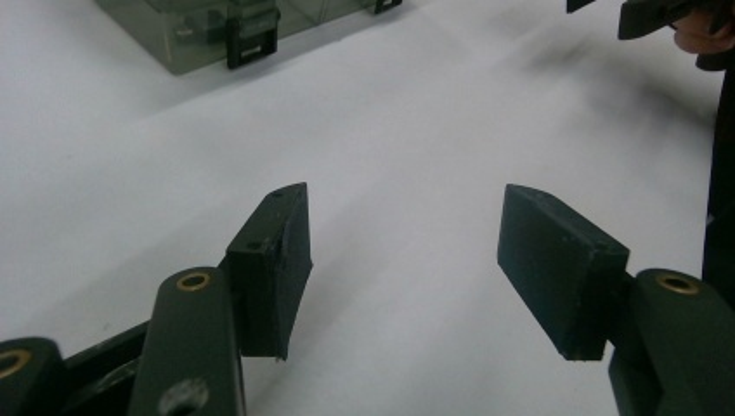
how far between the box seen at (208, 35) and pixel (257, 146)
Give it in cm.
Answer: 5.5 cm
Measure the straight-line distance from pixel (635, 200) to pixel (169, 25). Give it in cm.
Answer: 26.8 cm
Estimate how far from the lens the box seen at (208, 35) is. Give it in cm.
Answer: 16.6 cm
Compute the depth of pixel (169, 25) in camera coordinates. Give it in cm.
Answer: 14.8 cm
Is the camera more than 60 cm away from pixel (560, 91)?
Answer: No
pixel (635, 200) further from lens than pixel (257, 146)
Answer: Yes
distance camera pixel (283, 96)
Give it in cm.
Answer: 18.6 cm
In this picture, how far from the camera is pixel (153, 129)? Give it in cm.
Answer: 15.3 cm
